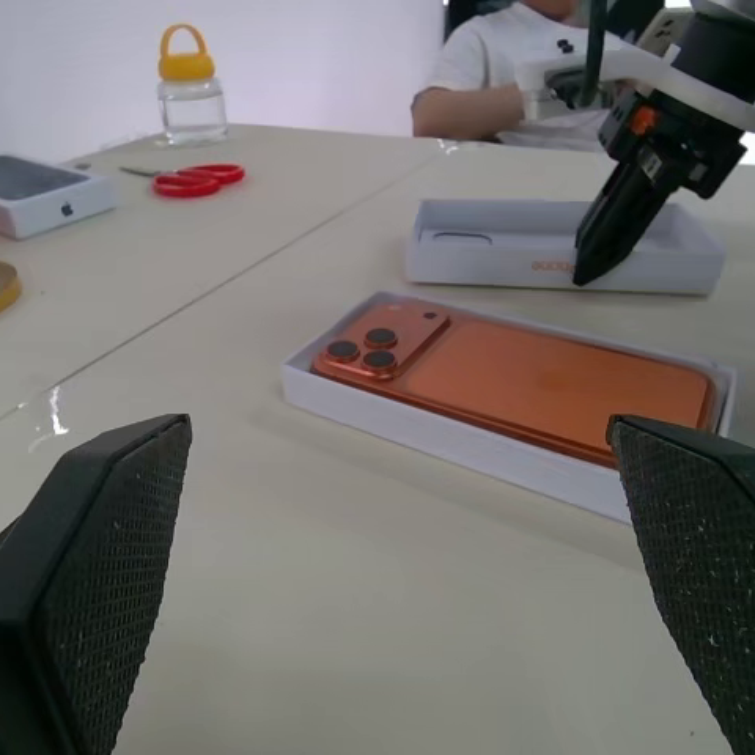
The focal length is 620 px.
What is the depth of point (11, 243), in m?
0.48
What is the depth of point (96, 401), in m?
0.29
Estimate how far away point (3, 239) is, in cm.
48.5
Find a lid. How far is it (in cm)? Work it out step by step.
Location: (183, 66)
Edges: (161, 52), (206, 52)
Size in the image = 206 − 161 = 45 px
Actual size ≈ 5.1 cm
Depth = focal length × actual size ÷ size in the image = 620 × 5.1 ÷ 45 = 70.3 cm
